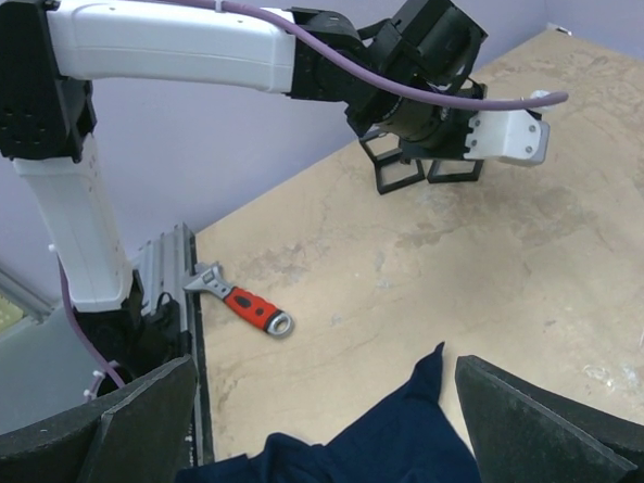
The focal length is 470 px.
Q: farther from camera: the point at 354,224 than the point at 131,50? Answer yes or no.
A: yes
Q: farther from camera: the point at 103,52 than the point at 527,97? Answer yes or no.
A: no
Q: farther from camera: the point at 98,63 than the point at 40,364? Answer yes or no.
A: no
Q: distance camera the point at 53,270
A: around 84.7 cm
Q: I want to know how far the point at 40,364 is from the point at 354,224.
A: around 55.9 cm
